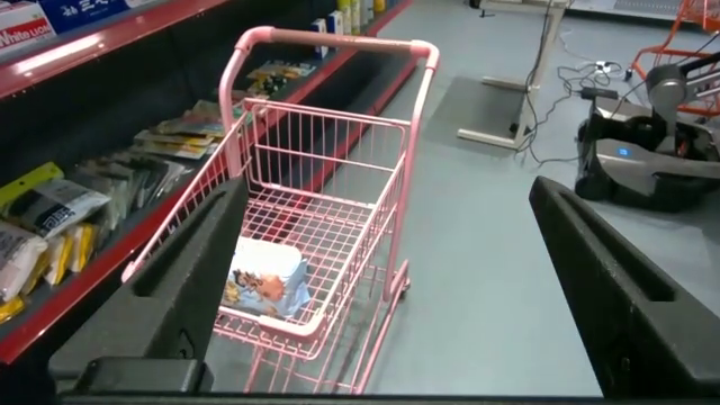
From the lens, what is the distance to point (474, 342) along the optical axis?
1.207m

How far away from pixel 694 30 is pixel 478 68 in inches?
75.80

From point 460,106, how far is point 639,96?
1.120 m

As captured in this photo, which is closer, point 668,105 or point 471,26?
point 668,105

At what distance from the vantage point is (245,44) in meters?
0.809

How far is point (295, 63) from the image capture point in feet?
5.009

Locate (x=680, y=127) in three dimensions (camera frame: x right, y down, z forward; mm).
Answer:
(1459, -350, 1623)

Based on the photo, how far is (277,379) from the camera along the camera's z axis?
1.146m

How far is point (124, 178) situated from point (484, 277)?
1203 millimetres

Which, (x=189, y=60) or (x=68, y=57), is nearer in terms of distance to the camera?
(x=68, y=57)

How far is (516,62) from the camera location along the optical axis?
8.419 ft

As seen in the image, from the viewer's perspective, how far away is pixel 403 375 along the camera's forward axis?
114.5 cm

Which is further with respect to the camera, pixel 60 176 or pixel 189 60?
pixel 189 60

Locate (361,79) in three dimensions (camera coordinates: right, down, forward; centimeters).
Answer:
(6.4, -74.4, 218.2)

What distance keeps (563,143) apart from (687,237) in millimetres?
691

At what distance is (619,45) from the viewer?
9.072 ft

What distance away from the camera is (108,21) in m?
0.761

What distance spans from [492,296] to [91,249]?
1.206 m

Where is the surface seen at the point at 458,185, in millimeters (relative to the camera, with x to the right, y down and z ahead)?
(498, -97, 1722)

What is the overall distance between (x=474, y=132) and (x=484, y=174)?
0.977ft

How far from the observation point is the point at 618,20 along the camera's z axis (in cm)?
310.3

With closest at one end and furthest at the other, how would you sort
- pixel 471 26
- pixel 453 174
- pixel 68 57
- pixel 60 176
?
pixel 68 57
pixel 60 176
pixel 453 174
pixel 471 26

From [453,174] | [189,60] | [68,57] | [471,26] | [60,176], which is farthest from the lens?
[471,26]
